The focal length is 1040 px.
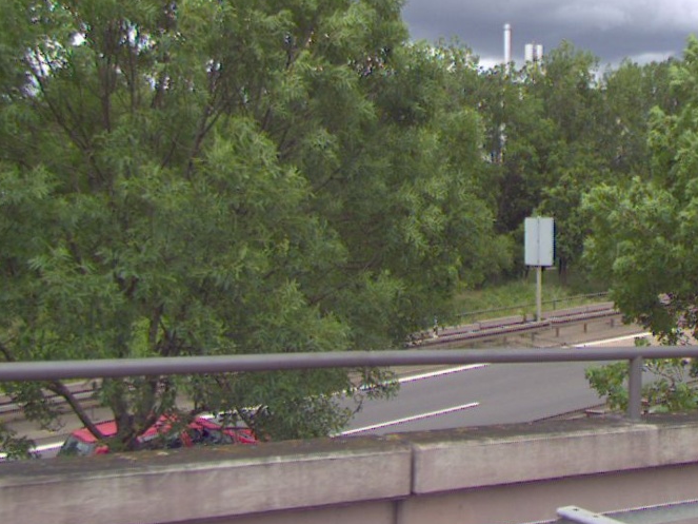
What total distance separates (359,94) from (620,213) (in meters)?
5.99

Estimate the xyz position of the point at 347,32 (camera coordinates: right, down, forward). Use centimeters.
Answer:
(0, -201, 947)

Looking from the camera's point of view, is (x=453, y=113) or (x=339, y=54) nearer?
(x=339, y=54)

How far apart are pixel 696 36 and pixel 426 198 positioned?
550 centimetres

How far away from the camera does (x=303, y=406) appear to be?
8675mm

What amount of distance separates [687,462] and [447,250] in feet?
20.7

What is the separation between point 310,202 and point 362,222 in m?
1.64

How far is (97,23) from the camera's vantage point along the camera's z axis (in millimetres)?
10401

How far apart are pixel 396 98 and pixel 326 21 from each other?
1090 mm

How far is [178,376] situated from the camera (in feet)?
26.7

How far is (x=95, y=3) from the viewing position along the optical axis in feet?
29.2

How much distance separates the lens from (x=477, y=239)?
12014 mm

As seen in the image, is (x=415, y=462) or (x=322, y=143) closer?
(x=322, y=143)

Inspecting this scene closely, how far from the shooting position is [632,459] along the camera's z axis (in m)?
4.99

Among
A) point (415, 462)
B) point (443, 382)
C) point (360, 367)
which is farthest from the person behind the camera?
point (443, 382)

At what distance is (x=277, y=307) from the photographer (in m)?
8.27

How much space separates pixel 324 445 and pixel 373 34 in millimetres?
4150

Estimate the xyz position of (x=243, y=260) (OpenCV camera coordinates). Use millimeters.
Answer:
(-823, -11, 8162)

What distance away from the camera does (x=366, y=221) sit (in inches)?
419

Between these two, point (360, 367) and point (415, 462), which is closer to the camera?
point (360, 367)

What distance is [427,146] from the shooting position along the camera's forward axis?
12.2 meters

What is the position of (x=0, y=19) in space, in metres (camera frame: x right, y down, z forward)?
(-2.89, -1.93, 8.73)

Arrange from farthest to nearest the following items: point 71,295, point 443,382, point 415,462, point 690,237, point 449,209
point 443,382 → point 415,462 → point 690,237 → point 449,209 → point 71,295
